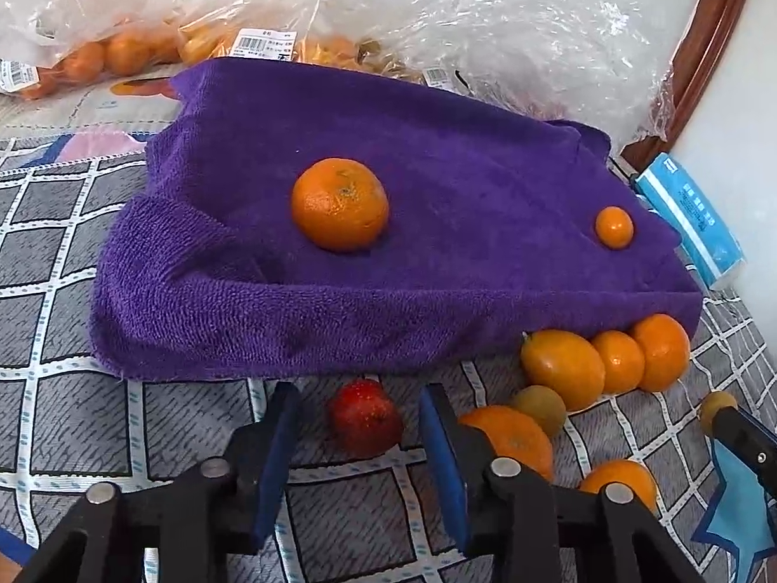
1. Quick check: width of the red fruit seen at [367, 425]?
20 mm.
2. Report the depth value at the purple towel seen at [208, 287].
100 mm.
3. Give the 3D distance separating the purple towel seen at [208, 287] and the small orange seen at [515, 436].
99 mm.
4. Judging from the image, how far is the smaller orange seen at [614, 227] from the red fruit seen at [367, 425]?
248 mm.
